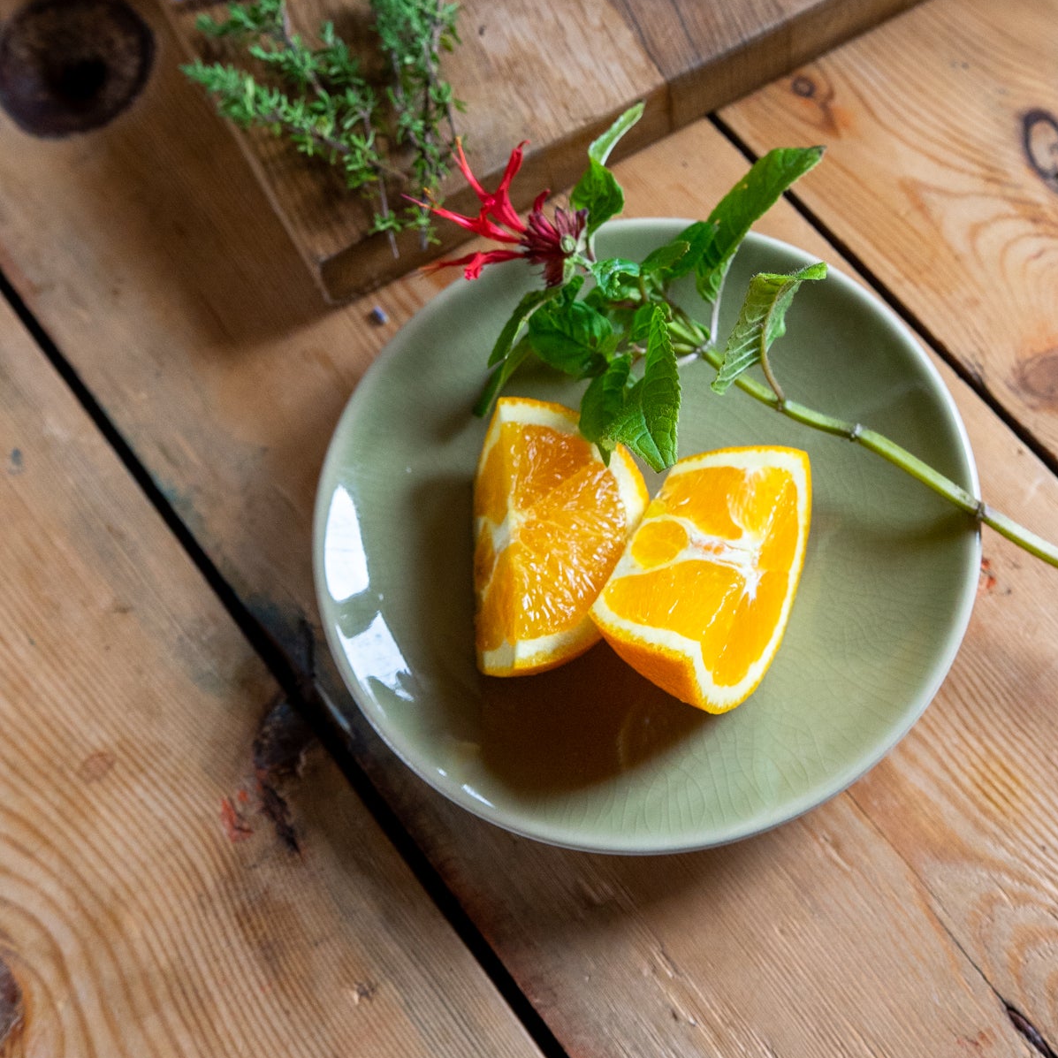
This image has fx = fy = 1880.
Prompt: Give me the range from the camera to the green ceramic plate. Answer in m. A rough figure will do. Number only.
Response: 0.46

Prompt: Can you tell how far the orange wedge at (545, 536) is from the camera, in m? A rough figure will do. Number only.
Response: 0.45

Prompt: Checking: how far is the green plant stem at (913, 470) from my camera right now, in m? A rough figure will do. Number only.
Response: 0.46

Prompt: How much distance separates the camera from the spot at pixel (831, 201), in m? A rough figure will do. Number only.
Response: 0.54

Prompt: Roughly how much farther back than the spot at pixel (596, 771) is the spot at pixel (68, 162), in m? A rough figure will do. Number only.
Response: 0.11

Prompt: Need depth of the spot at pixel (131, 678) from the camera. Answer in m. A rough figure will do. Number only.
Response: 0.50

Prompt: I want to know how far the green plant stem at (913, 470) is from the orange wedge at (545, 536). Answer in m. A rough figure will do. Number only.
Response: 0.09

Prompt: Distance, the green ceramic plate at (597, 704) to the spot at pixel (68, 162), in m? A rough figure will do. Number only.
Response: 0.23

